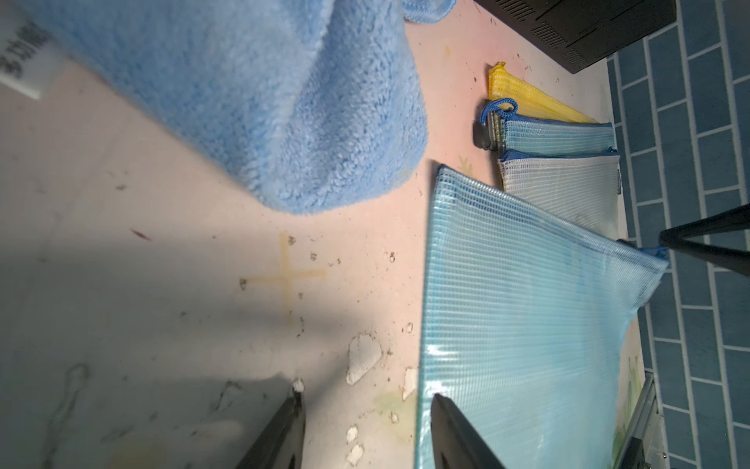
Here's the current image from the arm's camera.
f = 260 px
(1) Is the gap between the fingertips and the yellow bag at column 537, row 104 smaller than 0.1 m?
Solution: No
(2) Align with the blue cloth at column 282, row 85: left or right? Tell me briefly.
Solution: My answer: left.
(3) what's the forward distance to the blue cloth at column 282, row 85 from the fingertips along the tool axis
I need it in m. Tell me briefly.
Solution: It's 0.028 m.
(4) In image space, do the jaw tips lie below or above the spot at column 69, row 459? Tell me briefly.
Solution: The jaw tips appear above the spot at column 69, row 459 in the shot.
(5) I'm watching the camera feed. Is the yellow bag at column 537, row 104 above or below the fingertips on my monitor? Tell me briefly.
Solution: In the photo, the yellow bag at column 537, row 104 is above the fingertips.
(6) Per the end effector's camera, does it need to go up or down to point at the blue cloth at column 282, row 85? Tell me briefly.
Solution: Up, as the camera sees it.
